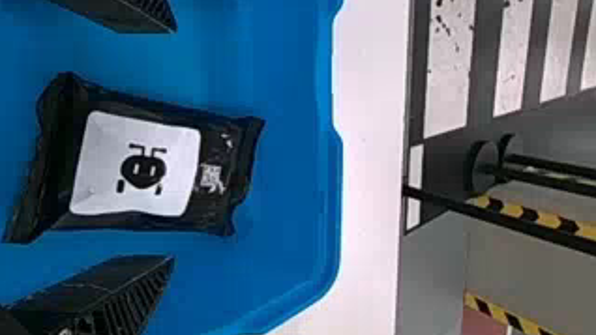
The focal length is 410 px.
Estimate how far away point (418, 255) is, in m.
2.064
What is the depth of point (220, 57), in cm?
28.5
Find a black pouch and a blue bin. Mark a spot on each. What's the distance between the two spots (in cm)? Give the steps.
Black pouch: pixel (143, 165), depth ≈ 23.5 cm
Blue bin: pixel (242, 64), depth ≈ 29.5 cm
Offset in the image plane ≈ 8.5 cm
Depth offset = 29.5 − 23.5 = 6.0 cm
Total distance = √(offset in the image plane² + depth offset²) = √(8.5² + 6.0²) = 10.4 cm
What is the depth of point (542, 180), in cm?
212.1
